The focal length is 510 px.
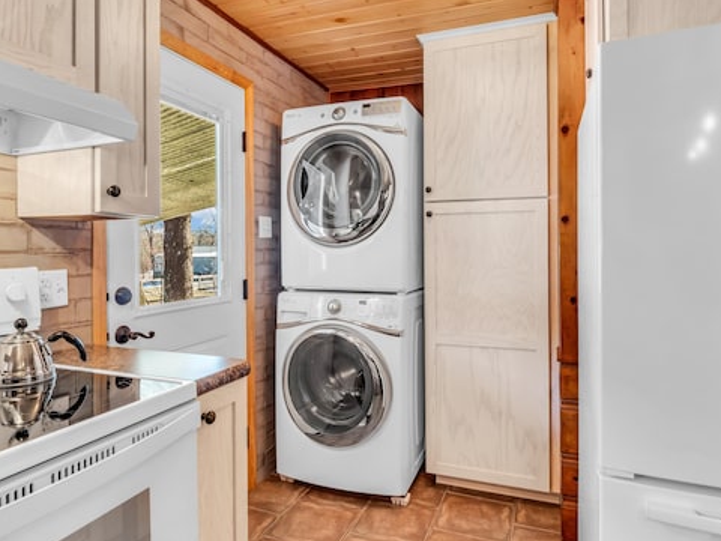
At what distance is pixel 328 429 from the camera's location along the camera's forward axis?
260 centimetres

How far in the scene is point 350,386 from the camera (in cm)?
265

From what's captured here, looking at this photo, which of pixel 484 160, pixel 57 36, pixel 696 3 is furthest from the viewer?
pixel 484 160

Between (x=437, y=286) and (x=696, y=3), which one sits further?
(x=437, y=286)

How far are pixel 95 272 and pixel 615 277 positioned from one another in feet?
5.38

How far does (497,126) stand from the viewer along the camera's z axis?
252 cm

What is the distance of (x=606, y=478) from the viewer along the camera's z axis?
1271mm

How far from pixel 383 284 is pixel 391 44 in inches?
54.4

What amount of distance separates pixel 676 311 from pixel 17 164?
6.02 feet

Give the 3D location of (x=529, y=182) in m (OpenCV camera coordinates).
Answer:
(0.83, -0.43, 2.48)

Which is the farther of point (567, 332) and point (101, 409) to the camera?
point (567, 332)

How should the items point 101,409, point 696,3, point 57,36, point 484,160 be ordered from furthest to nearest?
point 484,160 > point 696,3 > point 57,36 > point 101,409

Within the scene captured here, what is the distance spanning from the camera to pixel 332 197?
2.64 metres

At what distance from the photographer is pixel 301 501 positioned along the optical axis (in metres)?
2.58

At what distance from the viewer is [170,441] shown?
1.15m

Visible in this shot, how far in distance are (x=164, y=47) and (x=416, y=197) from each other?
4.53ft

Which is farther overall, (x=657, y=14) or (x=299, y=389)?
(x=299, y=389)

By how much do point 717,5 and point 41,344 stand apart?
218cm

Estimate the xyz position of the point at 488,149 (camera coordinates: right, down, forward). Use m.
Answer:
(0.64, -0.61, 2.54)

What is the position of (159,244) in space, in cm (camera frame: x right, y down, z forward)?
(-86, -11, 218)

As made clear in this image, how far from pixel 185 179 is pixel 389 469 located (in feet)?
5.51

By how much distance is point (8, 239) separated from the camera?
1.49m

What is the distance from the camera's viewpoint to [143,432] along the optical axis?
1.08m
